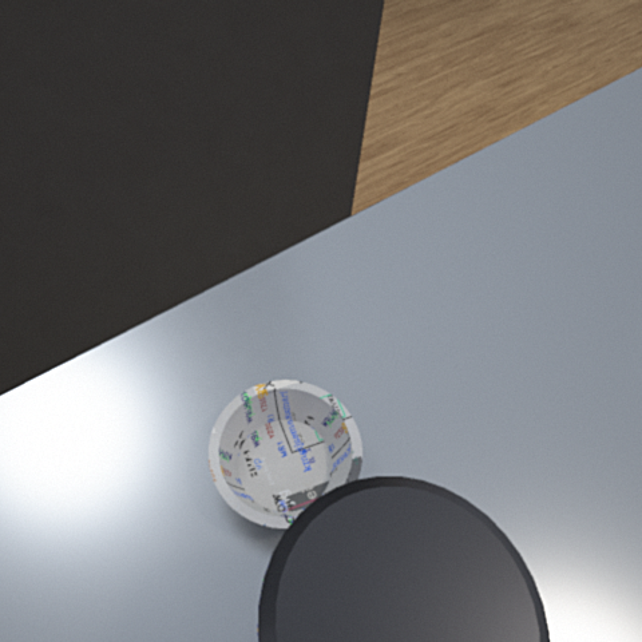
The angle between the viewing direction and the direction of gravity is 34 degrees.
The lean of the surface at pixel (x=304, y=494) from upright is 90 degrees.
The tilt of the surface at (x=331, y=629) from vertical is 90 degrees.
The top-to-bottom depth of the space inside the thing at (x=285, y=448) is 2.0 cm.
